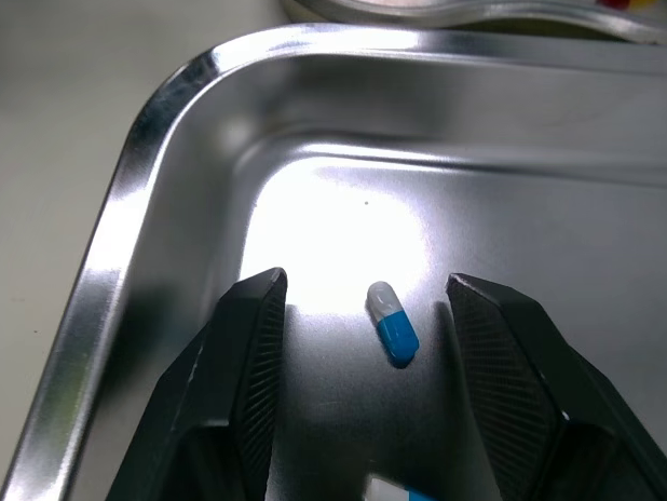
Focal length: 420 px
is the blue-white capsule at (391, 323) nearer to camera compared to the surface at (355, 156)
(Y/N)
Y.
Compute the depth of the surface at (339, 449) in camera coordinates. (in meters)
About 0.096 m.
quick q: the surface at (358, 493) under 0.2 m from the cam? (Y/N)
Y.
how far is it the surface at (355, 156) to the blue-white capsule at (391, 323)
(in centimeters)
About 5.2 cm.
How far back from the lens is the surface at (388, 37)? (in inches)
About 4.4 in.
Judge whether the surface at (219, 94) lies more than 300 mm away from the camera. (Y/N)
N.
